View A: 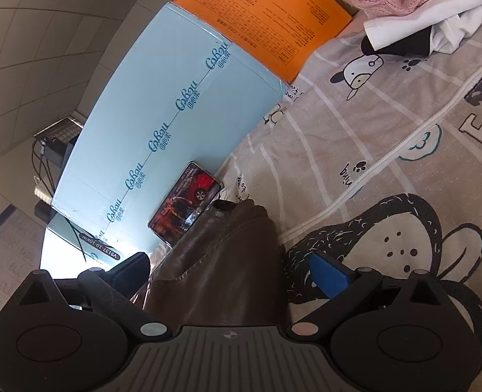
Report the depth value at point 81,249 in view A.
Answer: Roughly 49.6 centimeters
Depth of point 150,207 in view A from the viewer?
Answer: Roughly 45.7 centimeters
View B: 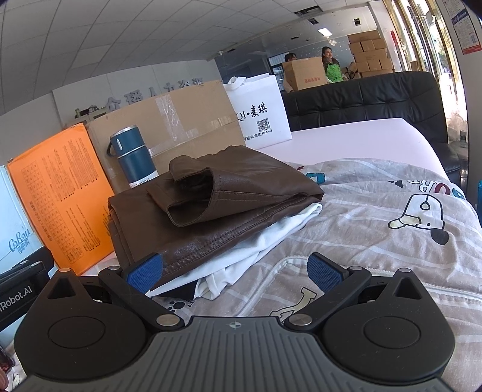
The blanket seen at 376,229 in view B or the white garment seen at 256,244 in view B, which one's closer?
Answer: The blanket
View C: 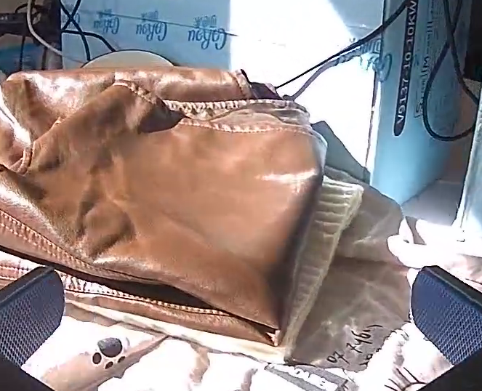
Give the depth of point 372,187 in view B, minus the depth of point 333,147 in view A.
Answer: 5.8 centimeters
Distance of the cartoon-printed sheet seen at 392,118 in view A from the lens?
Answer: Roughly 16.0 centimeters
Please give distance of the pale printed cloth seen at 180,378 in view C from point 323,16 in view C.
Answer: Roughly 27.5 centimeters
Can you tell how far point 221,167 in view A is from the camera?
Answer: Roughly 44.4 centimeters
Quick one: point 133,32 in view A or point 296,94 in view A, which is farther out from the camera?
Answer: Point 133,32 in view A
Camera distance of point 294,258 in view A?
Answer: Roughly 17.9 centimeters
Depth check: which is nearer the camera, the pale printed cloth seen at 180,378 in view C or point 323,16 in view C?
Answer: The pale printed cloth seen at 180,378 in view C
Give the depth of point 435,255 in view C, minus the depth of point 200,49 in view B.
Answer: -376.9 centimeters
